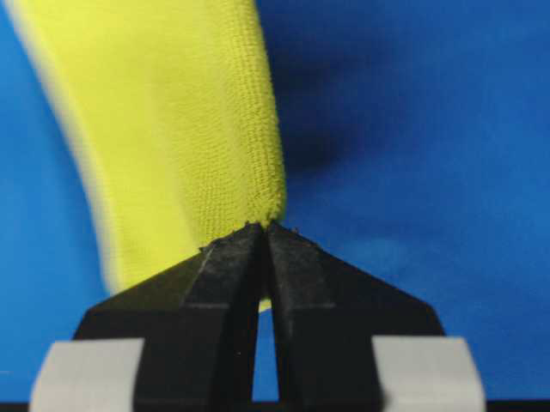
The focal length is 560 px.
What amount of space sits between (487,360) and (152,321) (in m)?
0.225

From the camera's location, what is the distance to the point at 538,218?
266mm

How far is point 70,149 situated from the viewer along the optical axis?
0.285 meters

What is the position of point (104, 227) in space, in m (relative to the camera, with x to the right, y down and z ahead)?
(-0.083, 0.007, 0.278)

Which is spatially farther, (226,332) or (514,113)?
(514,113)

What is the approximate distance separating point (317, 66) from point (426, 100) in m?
0.056

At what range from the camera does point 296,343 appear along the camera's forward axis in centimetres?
8.5

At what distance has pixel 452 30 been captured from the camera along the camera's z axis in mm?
271

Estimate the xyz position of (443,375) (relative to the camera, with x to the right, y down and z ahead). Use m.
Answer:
(0.024, 0.022, 0.078)

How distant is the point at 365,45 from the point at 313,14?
0.031 metres

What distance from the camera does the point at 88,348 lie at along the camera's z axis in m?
0.077

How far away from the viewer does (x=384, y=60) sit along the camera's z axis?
274 millimetres

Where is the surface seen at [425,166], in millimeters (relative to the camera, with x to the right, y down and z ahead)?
(75, -23, 271)

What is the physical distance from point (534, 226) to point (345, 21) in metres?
0.135

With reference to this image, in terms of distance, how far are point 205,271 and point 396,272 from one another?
0.182m

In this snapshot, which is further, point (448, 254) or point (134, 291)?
point (448, 254)

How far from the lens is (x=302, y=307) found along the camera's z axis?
0.089 meters

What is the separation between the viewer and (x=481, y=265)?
0.266 m

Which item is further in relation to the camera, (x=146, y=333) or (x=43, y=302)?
(x=43, y=302)

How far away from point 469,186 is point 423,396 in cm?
20.9

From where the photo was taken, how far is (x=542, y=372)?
0.262 meters
